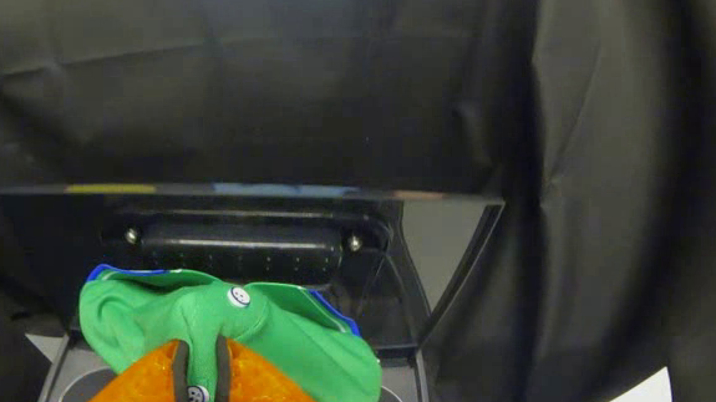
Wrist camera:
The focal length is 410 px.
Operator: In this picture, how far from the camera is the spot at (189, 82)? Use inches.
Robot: Approx. 26.9 inches.
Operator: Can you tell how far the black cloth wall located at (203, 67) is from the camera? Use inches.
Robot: Approx. 26.6 inches.
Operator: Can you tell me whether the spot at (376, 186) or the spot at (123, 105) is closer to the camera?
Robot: The spot at (123, 105).
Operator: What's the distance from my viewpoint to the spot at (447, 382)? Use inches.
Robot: Approx. 41.8 inches.
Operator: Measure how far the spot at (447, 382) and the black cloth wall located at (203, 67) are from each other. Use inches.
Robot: Approx. 43.8 inches.
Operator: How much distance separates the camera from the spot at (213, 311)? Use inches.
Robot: Approx. 5.3 inches.
